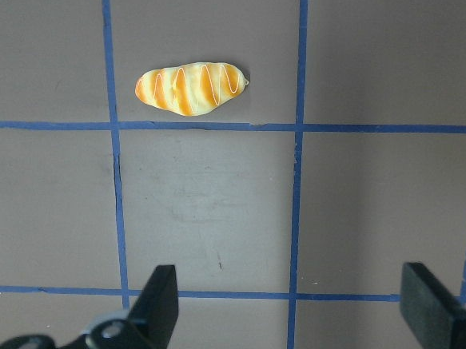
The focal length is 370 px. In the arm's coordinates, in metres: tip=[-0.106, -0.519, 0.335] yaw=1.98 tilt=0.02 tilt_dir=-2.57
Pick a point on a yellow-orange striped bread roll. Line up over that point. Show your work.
Yellow-orange striped bread roll: at (189, 90)
Going straight down, the gripper lands at: (277, 162)
Gap right in the picture ≈ -0.104 m
Gap up in the picture ≈ 0.092 m
Picture right, in the arm's axes = (cos(yaw), sin(yaw)) = (cos(1.98), sin(1.98)) = (-0.398, 0.917)
Picture up, in the arm's axes = (-sin(yaw), cos(yaw)) = (-0.917, -0.398)
Move = gap right × picture right + gap up × picture up = -0.104 × (-0.398, 0.917) + 0.092 × (-0.917, -0.398) = (-0.043, -0.132) m
New position = tip + move = (-0.106, -0.519) + (-0.043, -0.132) = (-0.149, -0.651) m
Length of the move = √((-0.043)² + (-0.132)²) = 0.139 m
Lined up before moving (within 0.02 m)? 0.139 ≥ 0.02, so no
